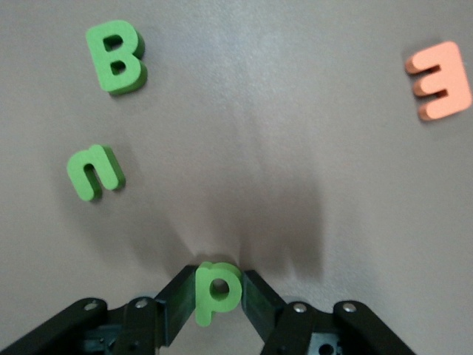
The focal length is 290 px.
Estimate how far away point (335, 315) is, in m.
0.103
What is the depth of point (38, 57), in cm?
14.6
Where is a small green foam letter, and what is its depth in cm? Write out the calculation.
Position in the image: (115, 44)
Edges: (93, 64), (144, 49)
Span in the image = √((144 - 93)² + (64 - 49)²) = 53 px
True span ≈ 2.5 cm
Depth = focal length · true span / span in the image = 290 · 2.5 / 53 = 13.7 cm
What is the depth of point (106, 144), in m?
0.150
